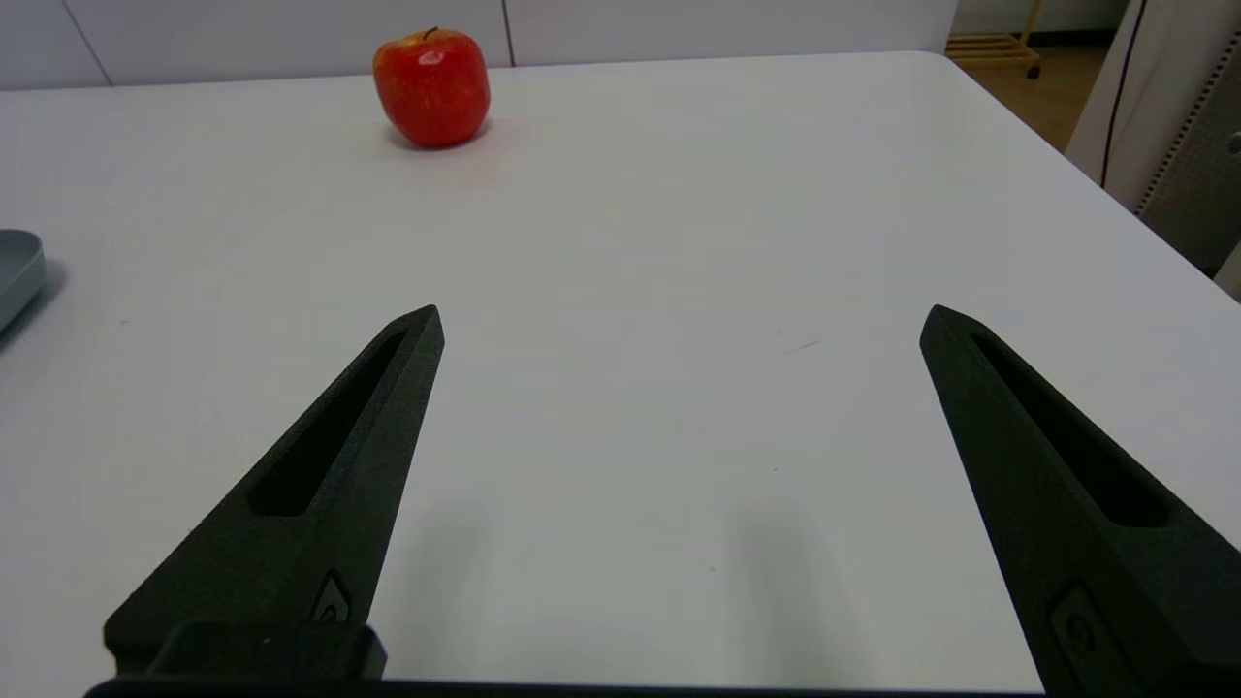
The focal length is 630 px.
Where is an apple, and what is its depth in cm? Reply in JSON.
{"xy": [429, 66], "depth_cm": 39.9}
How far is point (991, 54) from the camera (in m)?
2.579
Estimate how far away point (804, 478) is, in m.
0.206
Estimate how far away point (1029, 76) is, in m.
2.412
